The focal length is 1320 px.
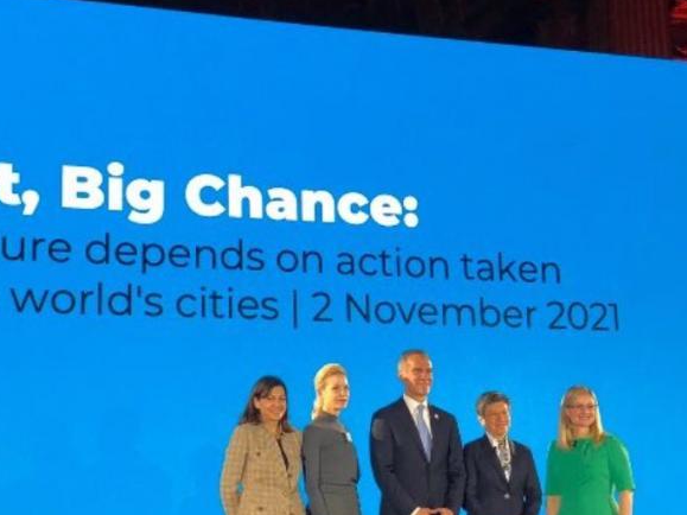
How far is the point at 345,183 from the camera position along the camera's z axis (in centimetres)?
738

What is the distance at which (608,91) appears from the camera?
8138 millimetres

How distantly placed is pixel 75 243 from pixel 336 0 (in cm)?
696

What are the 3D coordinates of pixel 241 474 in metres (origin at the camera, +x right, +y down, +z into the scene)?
(-0.42, 0.90, 5.44)

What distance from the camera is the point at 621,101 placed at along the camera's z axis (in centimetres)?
816

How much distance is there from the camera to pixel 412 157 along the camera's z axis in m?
7.59

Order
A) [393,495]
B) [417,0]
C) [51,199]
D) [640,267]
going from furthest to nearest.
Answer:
1. [417,0]
2. [640,267]
3. [51,199]
4. [393,495]

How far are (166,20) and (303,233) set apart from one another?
4.55 feet

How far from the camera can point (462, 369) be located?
747 cm

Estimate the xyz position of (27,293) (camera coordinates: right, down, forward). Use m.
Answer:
(-1.61, 0.18, 6.64)

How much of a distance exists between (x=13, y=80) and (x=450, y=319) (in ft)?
8.96

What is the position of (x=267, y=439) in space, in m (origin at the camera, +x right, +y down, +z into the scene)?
(-0.32, 0.76, 5.49)

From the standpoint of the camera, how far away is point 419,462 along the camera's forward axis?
18.9 feet

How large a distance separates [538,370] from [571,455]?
5.04 ft

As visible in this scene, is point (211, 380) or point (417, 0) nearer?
point (211, 380)

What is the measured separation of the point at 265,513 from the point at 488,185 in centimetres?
303

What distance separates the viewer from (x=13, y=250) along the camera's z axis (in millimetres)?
6635

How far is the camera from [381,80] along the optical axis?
25.0 ft

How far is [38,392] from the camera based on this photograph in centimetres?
661

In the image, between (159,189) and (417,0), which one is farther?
(417,0)

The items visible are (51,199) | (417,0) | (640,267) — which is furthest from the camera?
(417,0)

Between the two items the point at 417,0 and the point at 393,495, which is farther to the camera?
the point at 417,0

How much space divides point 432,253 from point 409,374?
69.6 inches
